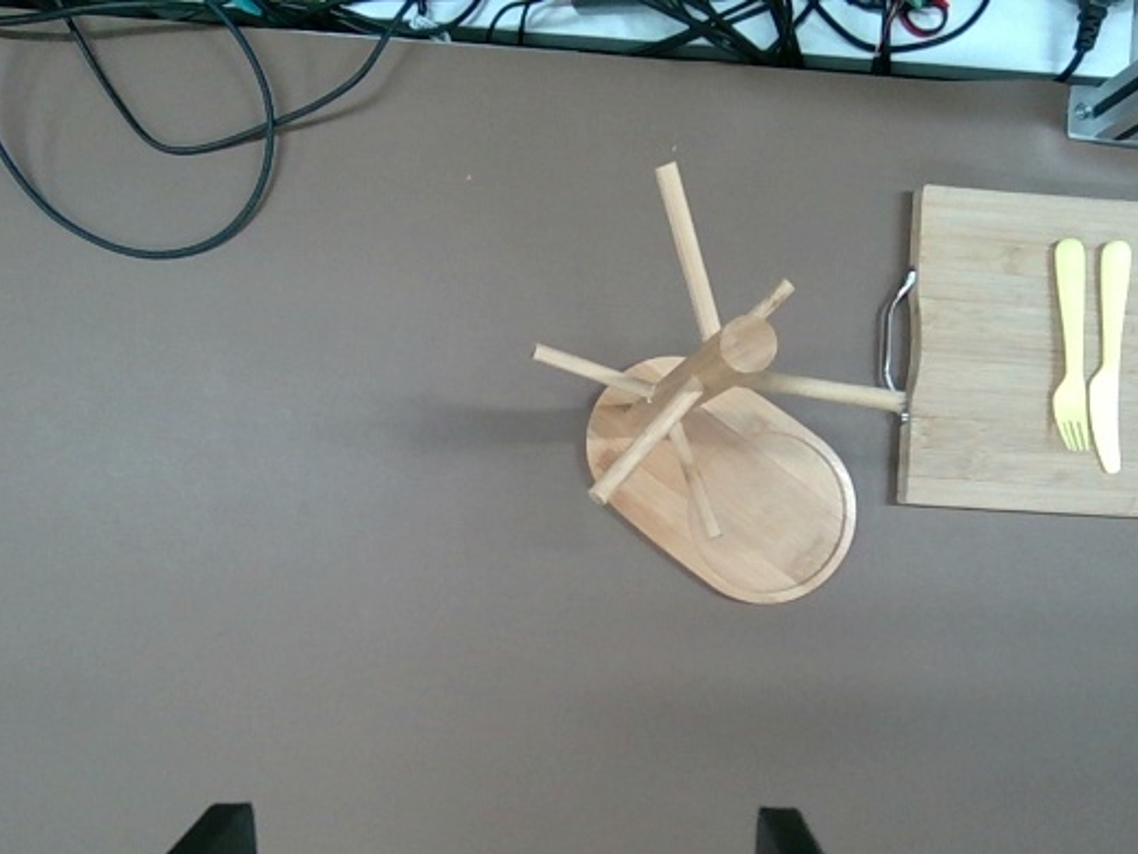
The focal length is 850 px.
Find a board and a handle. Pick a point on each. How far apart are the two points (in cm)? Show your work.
Board: at (981, 447), depth: about 63.7 cm
Handle: at (1112, 252), depth: about 63.5 cm
Difference in the image plane: about 17.8 cm
Depth difference = 63.7 - 63.5 = 0.2 cm
Distance = sqrt(difference in the image plane^2 + depth difference^2) = sqrt(17.8^2 + 0.2^2) = 17.8 cm
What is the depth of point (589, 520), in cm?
63.8
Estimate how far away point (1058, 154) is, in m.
0.654
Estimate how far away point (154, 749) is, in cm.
62.1
